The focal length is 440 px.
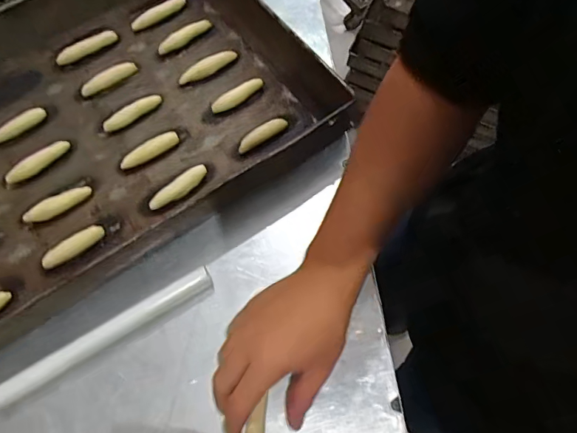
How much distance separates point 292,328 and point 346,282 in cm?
5.3

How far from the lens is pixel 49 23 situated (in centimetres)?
55.6

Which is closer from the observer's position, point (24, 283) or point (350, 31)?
point (24, 283)

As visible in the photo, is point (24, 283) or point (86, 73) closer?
point (24, 283)

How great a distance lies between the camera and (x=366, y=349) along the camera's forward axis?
0.40 m

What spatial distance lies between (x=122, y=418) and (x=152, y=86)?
0.37 m

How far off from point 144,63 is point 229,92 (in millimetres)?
130

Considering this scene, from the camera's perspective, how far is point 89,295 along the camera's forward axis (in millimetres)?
440

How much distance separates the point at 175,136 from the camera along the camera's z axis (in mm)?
496

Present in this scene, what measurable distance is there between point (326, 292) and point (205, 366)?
15.2cm

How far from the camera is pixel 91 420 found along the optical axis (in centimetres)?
38.3

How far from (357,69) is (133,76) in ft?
2.68

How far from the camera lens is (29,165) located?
19.03 inches

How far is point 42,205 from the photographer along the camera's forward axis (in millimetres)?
462

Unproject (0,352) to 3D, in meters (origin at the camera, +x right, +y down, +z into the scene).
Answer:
(-0.273, 0.128, 0.413)

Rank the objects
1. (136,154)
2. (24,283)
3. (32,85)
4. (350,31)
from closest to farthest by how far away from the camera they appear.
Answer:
(24,283), (136,154), (32,85), (350,31)

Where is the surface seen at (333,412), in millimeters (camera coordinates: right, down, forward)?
(39, 170, 378)

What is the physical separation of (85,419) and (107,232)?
17.7 cm

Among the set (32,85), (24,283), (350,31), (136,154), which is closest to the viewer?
(24,283)

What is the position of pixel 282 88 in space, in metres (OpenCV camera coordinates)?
(-0.007, -0.156, 0.531)

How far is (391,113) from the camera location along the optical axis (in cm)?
34.2

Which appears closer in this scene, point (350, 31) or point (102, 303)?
point (102, 303)

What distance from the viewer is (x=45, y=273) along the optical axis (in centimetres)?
43.9
